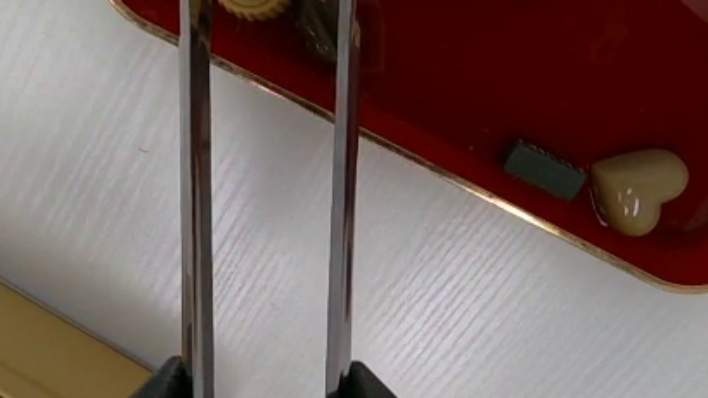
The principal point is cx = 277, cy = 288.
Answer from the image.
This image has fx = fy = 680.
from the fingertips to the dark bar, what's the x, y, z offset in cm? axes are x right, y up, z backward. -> (8.8, 5.7, -6.9)
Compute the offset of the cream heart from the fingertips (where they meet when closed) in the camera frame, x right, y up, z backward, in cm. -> (11.8, 5.0, -6.7)
